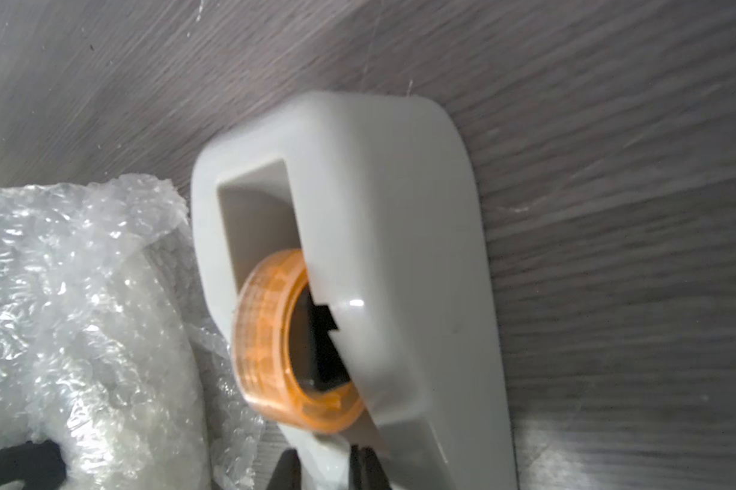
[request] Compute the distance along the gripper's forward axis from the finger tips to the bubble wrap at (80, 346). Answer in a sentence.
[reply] Along the tool axis, the bubble wrap at (80, 346) sits beyond the tool tip by 5.4 cm.
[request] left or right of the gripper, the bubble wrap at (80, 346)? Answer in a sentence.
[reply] With respect to the fingers, the bubble wrap at (80, 346) is located on the left.
